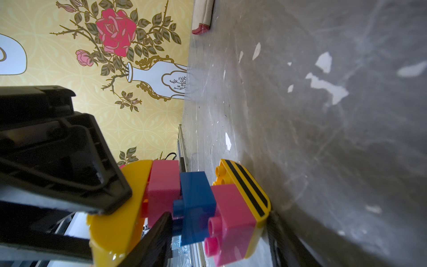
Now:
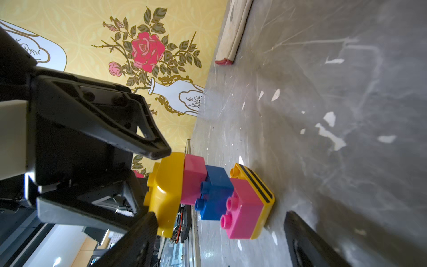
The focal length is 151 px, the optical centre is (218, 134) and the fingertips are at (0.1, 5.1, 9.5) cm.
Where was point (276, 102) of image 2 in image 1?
[258, 60]
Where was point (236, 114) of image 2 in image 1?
[218, 87]
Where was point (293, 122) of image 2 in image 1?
[278, 79]
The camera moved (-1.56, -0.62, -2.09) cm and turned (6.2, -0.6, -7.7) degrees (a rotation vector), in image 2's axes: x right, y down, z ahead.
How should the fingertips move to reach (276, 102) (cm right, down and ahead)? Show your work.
Match in image 1: (258, 60)
Lens distortion: small
With the camera's turn undone = (258, 60) rotated by (-6.2, 0.6, 7.7) degrees = (266, 85)
Parallax in y = 85 - 102 = -17 px
Pixels from centre = 85 - 134 = -49 px
Depth = (focal length * move down - pixels from centre * move ahead) / parallax = (151 * (-0.62) - (-49) * (-2.09)) / (-17) = (-93.62 - 102.41) / (-17) = -196.03 / (-17) = 11.5 cm
Right of the camera = (x - centre x) * depth / focal length = (276 - 218) * 11.5 / 151 = 4.4 cm
Down from the camera = (y - centre y) * depth / focal length = (102 - 134) * 11.5 / 151 = -2.4 cm
Offset = (right, down, depth) - fingertips = (4.4, -2.4, 11.5) - (0.1, 5.1, 9.5) = (4.3, -7.5, 2.0) cm
Would the fingertips close on that exact spot? no
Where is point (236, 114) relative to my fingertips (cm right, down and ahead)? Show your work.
Match in image 1: (218, 87)
Lens distortion: small, but non-square pixels can throw off triangulation
Depth: about 19.5 cm
Right of the camera: about 2.3 cm
Down from the camera: about -2.3 cm
Offset = (right, down, depth) - fingertips = (2.3, -2.3, 19.5) - (0.1, 5.1, 9.5) = (2.2, -7.4, 10.0) cm
Would the fingertips close on that exact spot? no
